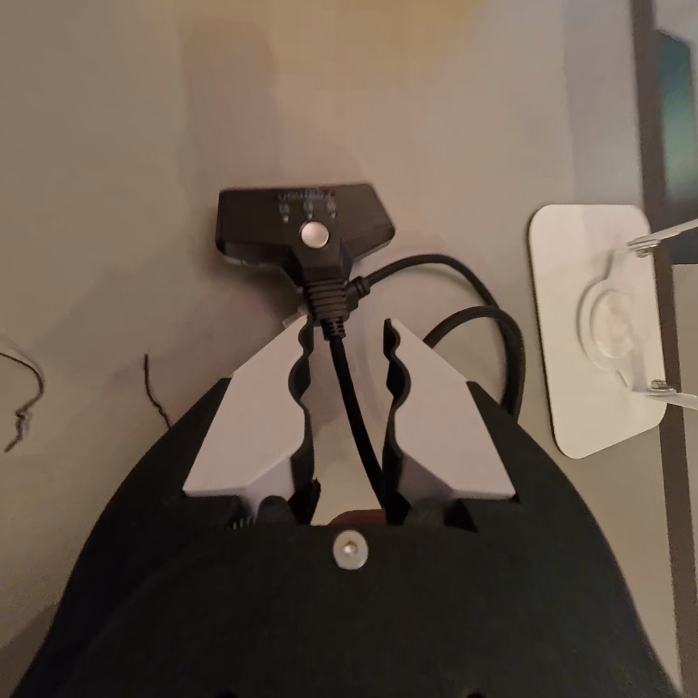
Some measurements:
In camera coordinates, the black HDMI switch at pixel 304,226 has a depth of 0.154 m.
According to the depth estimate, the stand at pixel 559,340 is 0.259 m from the camera.
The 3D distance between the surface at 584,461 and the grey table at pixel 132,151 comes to 0.412 m.
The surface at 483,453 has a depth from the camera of 0.071 m.
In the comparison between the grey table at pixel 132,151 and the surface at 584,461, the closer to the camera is the grey table at pixel 132,151.
